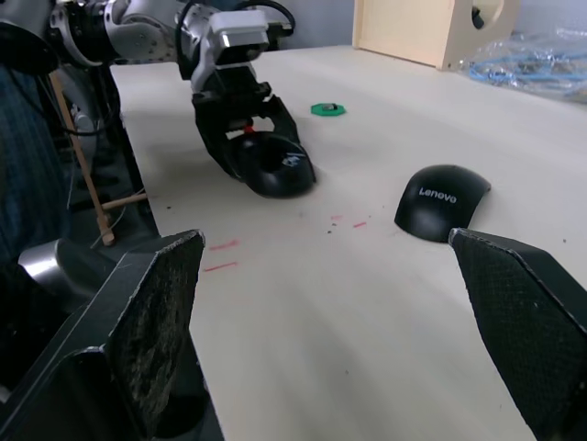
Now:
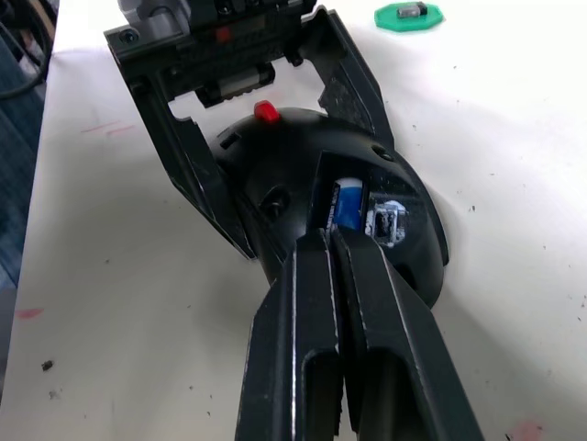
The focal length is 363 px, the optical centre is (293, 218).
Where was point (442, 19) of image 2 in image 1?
[345, 112]
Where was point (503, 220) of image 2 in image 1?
[347, 175]
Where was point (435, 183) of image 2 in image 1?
[325, 165]
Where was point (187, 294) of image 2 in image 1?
[221, 191]
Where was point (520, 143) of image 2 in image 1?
[362, 155]
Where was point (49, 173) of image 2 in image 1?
[142, 158]
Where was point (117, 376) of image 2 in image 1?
[197, 208]
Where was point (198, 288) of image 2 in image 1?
[226, 189]
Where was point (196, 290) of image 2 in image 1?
[225, 190]
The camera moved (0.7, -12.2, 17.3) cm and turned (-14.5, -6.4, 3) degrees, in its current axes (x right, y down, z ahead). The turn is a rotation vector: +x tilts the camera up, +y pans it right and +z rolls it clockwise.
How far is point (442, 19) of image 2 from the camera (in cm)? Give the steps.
Match in image 1: (345, 112)
Lens distortion: small
Without the rotation = (345, 112) rotated by (14.5, 6.4, -3) degrees = (387, -7)
Shift in x = 387 - 442 = -55 px
Pixels from centre = 387 - 293 = 94 px
Depth = (focal length * move right - pixels from centre * move ahead) / shift = (363 * 0.7 - 94 * 17.3) / (-55) = (254.1 - 1626.2) / (-55) = -1372.1 / (-55) = 24.9 cm
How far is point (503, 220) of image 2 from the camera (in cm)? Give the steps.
Match in image 1: (347, 175)
Lens distortion: small
Without the rotation = (347, 175) rotated by (14.5, 6.4, -3) degrees = (390, 70)
Shift in y = 70 - 220 = -150 px
Pixels from centre = 70 - 218 = -148 px
Depth = (focal length * move down - pixels from centre * move ahead) / shift = (363 * (-12.2) - (-148) * 17.3) / (-150) = (-4428.6 - (-2560.4)) / (-150) = -1868.2 / (-150) = 12.5 cm
